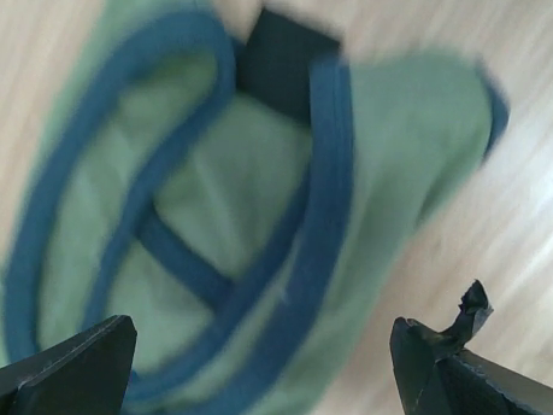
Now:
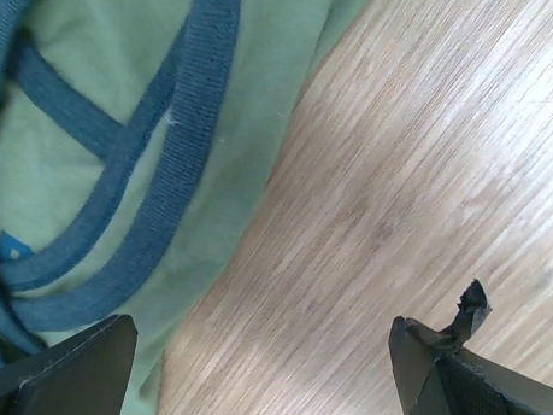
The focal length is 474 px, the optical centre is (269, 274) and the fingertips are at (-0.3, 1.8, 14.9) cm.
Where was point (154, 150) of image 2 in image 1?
[263, 311]
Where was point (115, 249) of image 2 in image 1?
[218, 382]
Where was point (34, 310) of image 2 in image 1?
out of view
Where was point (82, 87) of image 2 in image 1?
[194, 246]
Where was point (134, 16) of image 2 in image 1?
[242, 195]
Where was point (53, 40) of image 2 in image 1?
[171, 210]
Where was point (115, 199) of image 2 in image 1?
[222, 342]
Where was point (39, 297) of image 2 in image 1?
out of view
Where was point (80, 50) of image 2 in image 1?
[194, 218]
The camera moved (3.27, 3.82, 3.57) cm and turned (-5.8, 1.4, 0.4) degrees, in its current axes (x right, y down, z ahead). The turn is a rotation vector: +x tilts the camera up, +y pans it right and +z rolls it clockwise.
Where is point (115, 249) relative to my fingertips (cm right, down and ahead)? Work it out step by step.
Same point in image 1: (218, 382)
Lens distortion: small
With the camera's turn undone = (218, 382) rotated by (5.8, -1.4, -0.4) degrees = (208, 333)
Parallax in x = 208 - 115 = 93 px
Pixels from centre = 208 - 269 = -61 px
Depth = (focal length * move right - pixels from centre * move ahead) / parallax = (474 * 3.27 - (-61) * 3.57) / 93 = (1549.98 - (-217.77)) / 93 = 1767.75 / 93 = 19.0 cm
Right of the camera = (x - centre x) * depth / focal length = (115 - 269) * 19.0 / 474 = -6.2 cm
Down from the camera = (y - centre y) * depth / focal length = (249 - 274) * 19.0 / 474 = -1.0 cm
Offset = (right, down, depth) - fingertips = (-6.2, -1.0, 19.0) - (-0.3, 1.8, 14.9) = (-5.9, -2.8, 4.1) cm
Would the fingertips close on that exact spot? no
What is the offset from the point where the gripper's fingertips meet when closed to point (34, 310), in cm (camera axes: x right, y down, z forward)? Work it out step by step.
Same point in image 1: out of view, so can't triangulate
Depth: about 21.1 cm
Right of the camera = (x - centre x) * depth / focal length = (34 - 269) * 21.1 / 474 = -10.5 cm
Down from the camera = (y - centre y) * depth / focal length = (310 - 274) * 21.1 / 474 = 1.6 cm
Offset = (right, down, depth) - fingertips = (-10.5, 1.6, 21.1) - (-0.3, 1.8, 14.9) = (-10.2, -0.2, 6.2) cm
Would the fingertips close on that exact spot? no
